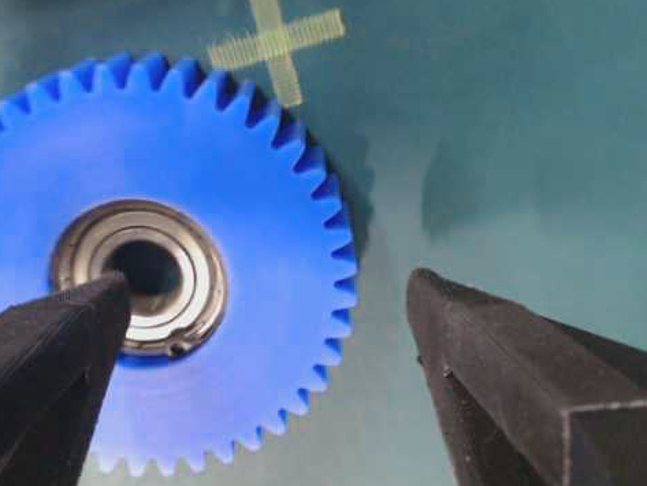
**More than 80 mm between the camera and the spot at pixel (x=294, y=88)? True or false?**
True

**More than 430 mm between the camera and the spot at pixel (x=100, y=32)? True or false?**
False

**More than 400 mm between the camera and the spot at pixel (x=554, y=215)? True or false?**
False

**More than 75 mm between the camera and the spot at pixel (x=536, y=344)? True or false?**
True

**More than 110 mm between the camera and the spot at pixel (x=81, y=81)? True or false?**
True

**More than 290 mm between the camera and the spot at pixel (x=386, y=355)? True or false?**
False

